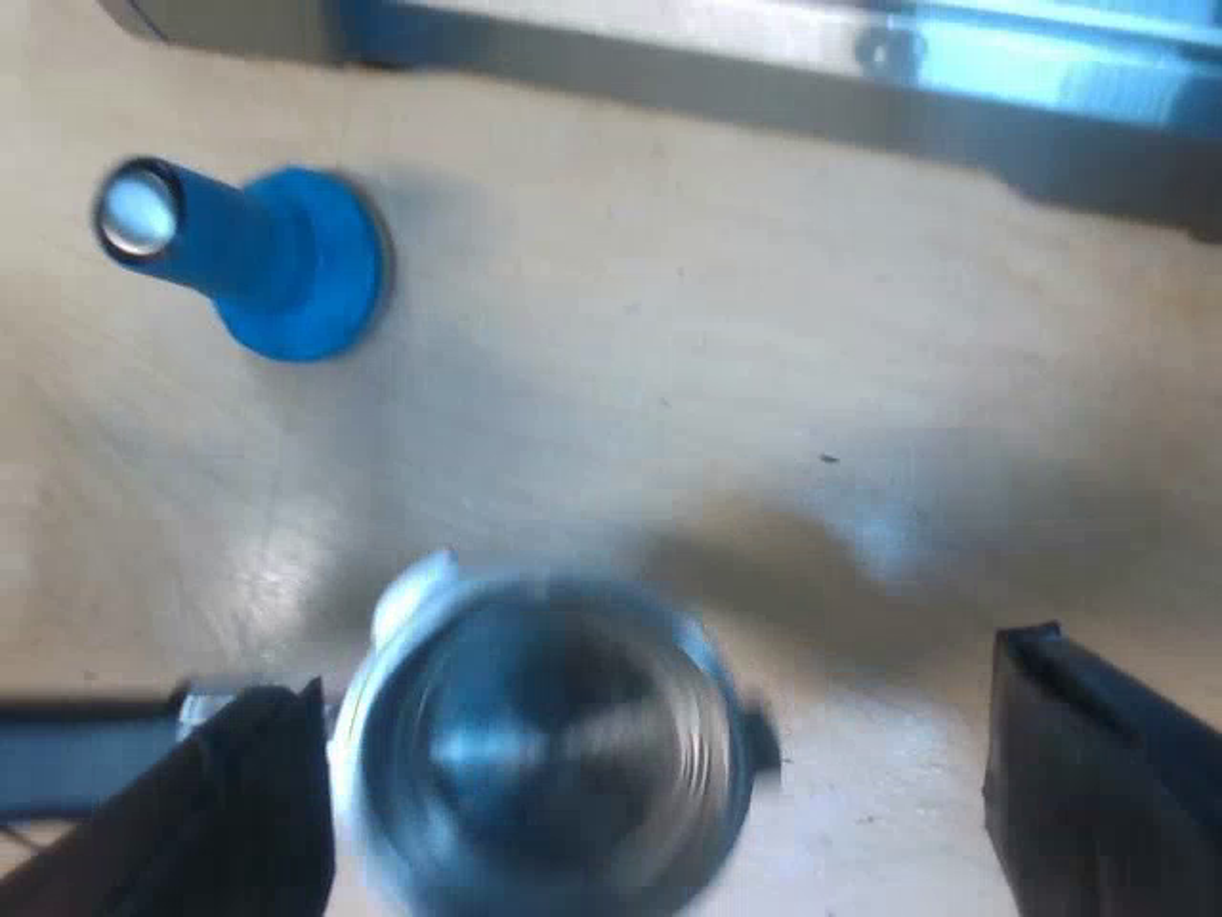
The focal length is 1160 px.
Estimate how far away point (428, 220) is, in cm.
31.0
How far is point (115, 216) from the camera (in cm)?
25.5
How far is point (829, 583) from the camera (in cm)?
28.1
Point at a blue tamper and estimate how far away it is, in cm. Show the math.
Pixel: (281, 249)
Endpoints: (105, 251), (383, 269)
Apparent size = √((383 − 105)² + (269 − 251)²) = 279 px
Actual size ≈ 6.9 cm
Depth = focal length × actual size / apparent size = 1160 × 6.9 / 279 = 28.7 cm
